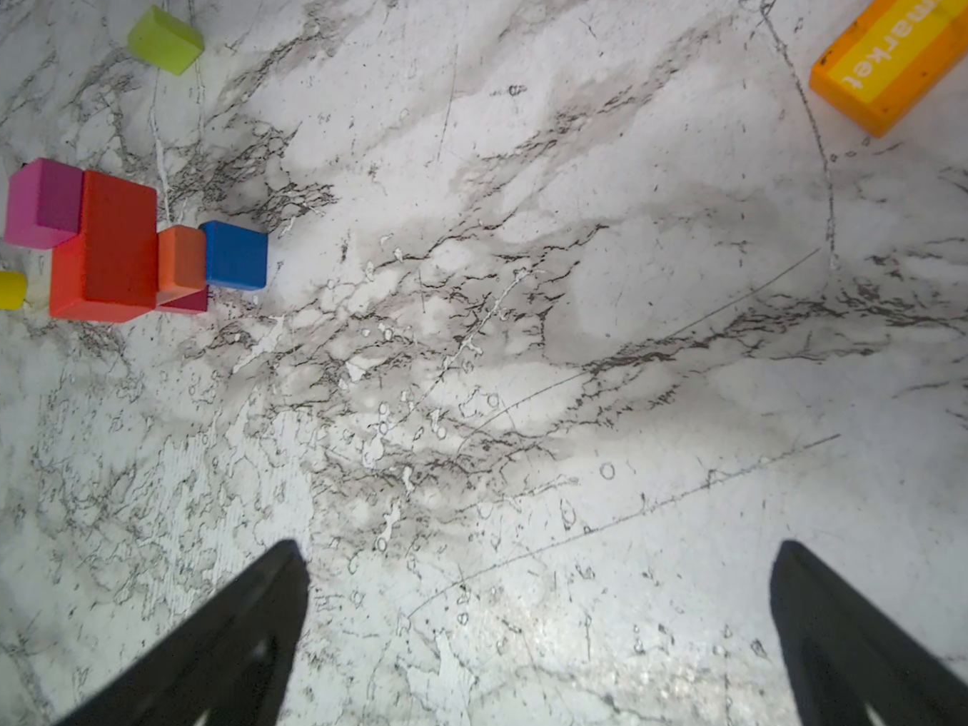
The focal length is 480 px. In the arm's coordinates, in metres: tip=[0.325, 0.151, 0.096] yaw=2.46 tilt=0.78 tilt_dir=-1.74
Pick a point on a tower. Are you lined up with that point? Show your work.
Tower: pixel (111, 248)
Going straight down, the gripper lands at: (638, 492)
Offset right in the image ≈ -0.225 m
Offset up in the image ≈ 0.095 m
Image right, in the arm's axes = (cos(yaw), sin(yaw)) = (cos(2.46), sin(2.46)) = (-0.777, 0.630)
Image up, in the arm's axes = (-sin(yaw), cos(yaw)) = (-0.630, -0.777)
Move = offset right * image right + offset up * image up = -0.225 * (-0.777, 0.630) + 0.095 * (-0.630, -0.777) = (0.115, -0.216) m
Target = tip + move = (0.325, 0.151) + (0.115, -0.216) = (0.440, -0.065) m
Length of the move = sqrt(0.115^2 + (-0.216)^2) = 0.245 m
Lined up (within 0.02 m)? 0.245 >= 0.02, so no
